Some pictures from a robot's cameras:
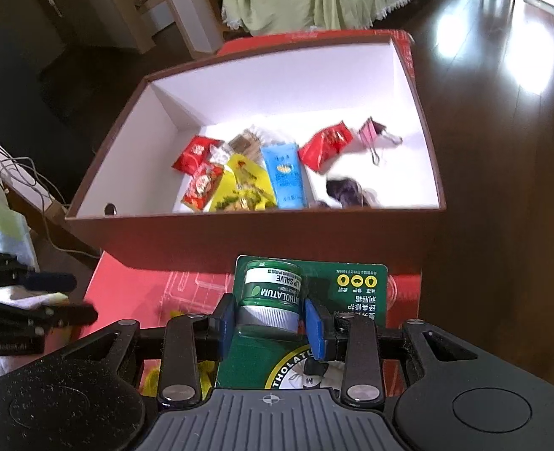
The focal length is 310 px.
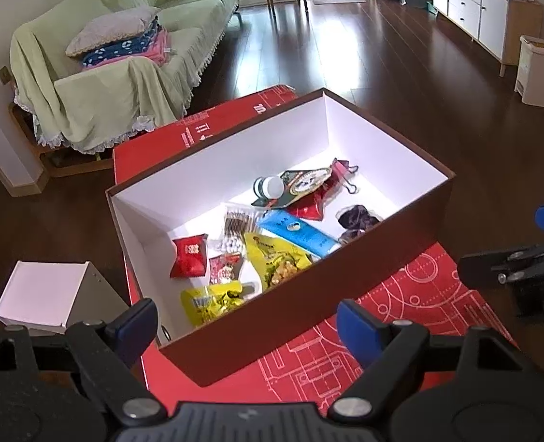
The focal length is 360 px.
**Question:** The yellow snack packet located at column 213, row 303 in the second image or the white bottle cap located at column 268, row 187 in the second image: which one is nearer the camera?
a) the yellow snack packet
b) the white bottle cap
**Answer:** a

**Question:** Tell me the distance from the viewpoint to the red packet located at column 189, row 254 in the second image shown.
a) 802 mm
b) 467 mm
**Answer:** b

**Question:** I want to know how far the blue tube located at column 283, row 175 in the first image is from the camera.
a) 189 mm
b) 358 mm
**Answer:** b

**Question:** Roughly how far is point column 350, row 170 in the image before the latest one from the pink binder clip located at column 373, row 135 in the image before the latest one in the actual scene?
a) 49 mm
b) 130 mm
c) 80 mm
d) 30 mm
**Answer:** a

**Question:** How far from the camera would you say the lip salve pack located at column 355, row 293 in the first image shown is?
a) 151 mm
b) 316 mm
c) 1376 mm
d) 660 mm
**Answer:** a

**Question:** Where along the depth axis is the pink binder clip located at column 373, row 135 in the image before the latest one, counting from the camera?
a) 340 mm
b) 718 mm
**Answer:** a

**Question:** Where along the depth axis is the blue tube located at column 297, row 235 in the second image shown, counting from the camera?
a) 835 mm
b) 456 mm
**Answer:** b

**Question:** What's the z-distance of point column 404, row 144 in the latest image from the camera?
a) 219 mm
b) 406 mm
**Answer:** b

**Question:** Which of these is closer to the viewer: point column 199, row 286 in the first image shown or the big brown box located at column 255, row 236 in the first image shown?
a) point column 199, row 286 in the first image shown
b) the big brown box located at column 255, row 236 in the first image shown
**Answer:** b

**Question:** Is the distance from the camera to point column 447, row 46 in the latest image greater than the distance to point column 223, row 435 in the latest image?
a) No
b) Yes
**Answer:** b

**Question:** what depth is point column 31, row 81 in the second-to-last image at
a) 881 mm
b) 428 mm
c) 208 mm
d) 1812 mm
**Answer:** a

